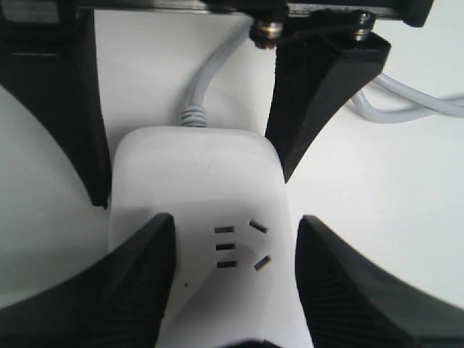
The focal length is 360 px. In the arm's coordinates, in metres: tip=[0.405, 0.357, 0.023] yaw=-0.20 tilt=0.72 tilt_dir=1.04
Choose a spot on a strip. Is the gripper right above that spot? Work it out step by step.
Strip: at (196, 175)
Where the gripper would land: (225, 261)
Error right in the picture ≈ -0.012 m
Error up in the picture ≈ 0.032 m
Picture right, in the arm's axes = (cos(yaw), sin(yaw)) = (cos(-0.20), sin(-0.20)) = (0.980, -0.199)
Picture up, in the arm's axes = (-sin(yaw), cos(yaw)) = (0.199, 0.980)
Move = error right × picture right + error up × picture up = -0.012 × (0.980, -0.199) + 0.032 × (0.199, 0.980) = (-0.005, 0.034) m
New position = tip + move = (0.405, 0.357) + (-0.005, 0.034) = (0.400, 0.391) m
Distance to move = √((-0.005)² + 0.034²) = 0.034 m
Lined up (within 0.02 m)? 0.034 ≥ 0.02, so no
